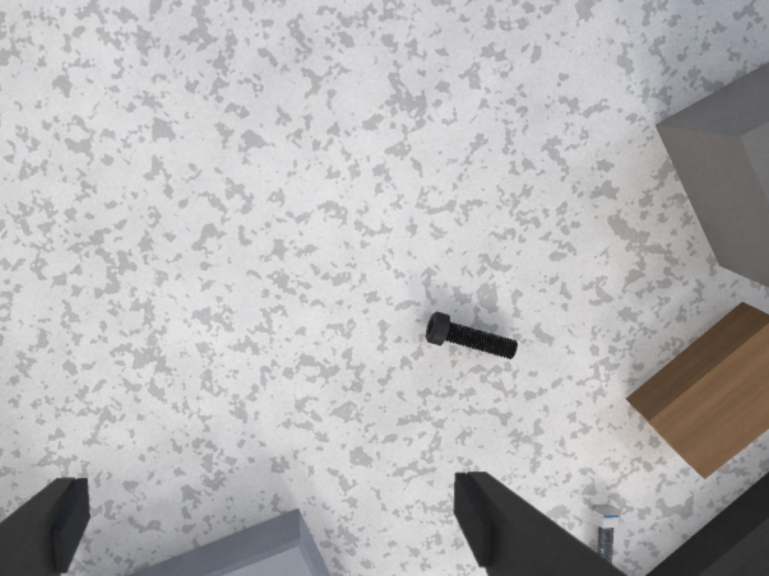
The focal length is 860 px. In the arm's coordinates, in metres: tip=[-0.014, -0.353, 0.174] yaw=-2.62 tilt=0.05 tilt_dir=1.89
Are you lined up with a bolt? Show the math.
Bolt: pixel (468, 337)
Going straight down, the gripper lands at: (271, 342)
Error right in the picture ≈ 0.056 m
Error up in the picture ≈ 0.003 m
Picture right, in the arm's axes = (cos(yaw), sin(yaw)) = (cos(-2.62), sin(-2.62)) = (-0.867, -0.498)
Picture up, in the arm's axes = (-sin(yaw), cos(yaw)) = (0.498, -0.867)
Move = error right × picture right + error up × picture up = 0.056 × (-0.867, -0.498) + 0.003 × (0.498, -0.867) = (-0.047, -0.030) m
New position = tip + move = (-0.014, -0.353) + (-0.047, -0.030) = (-0.061, -0.383) m
Length of the move = √((-0.047)² + (-0.030)²) = 0.056 m
Lined up (within 0.02 m)? 0.056 ≥ 0.02, so no
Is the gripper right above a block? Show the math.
Block: pixel (723, 389)
Going straight down, the gripper lands at: (271, 342)
Error right in the picture ≈ 0.124 m
Error up in the picture ≈ -0.010 m
Picture right, in the arm's axes = (cos(yaw), sin(yaw)) = (cos(-2.62), sin(-2.62)) = (-0.867, -0.498)
Picture up, in the arm's axes = (-sin(yaw), cos(yaw)) = (0.498, -0.867)
Move = error right × picture right + error up × picture up = 0.124 × (-0.867, -0.498) + (-0.010) × (0.498, -0.867) = (-0.112, -0.053) m
New position = tip + move = (-0.014, -0.353) + (-0.112, -0.053) = (-0.126, -0.406) m
Length of the move = √((-0.112)² + (-0.053)²) = 0.124 m
Lined up (within 0.02 m)? 0.124 ≥ 0.02, so no
